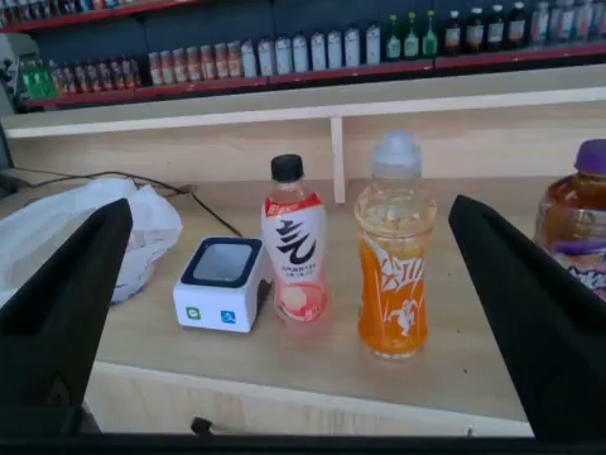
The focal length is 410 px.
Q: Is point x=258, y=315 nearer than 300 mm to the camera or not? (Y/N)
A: N
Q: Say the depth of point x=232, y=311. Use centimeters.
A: 46.0 cm or so.
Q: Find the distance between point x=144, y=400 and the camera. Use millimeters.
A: 464 mm from the camera.
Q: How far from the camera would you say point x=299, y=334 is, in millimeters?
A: About 485 mm from the camera.
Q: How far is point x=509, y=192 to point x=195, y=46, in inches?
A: Approximately 83.9 in.
